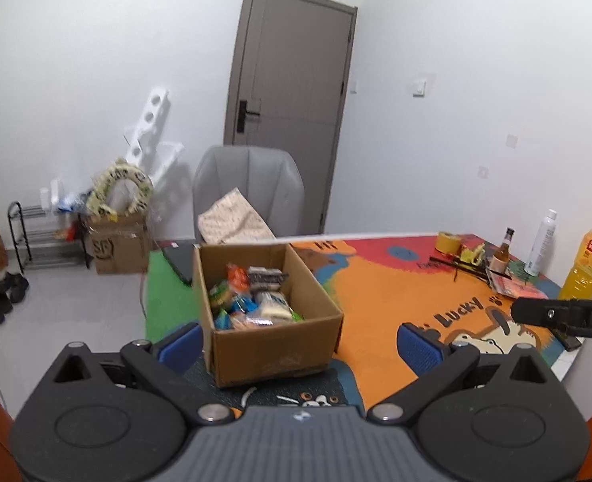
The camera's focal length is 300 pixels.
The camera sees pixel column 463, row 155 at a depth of 1195 millimetres.
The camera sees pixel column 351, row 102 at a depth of 2080 millimetres.
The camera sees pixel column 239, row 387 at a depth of 343 millimetres.
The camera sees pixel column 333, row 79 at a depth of 2068 millimetres.
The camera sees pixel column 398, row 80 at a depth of 1554 millimetres.
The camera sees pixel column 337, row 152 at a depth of 2320 millimetres.
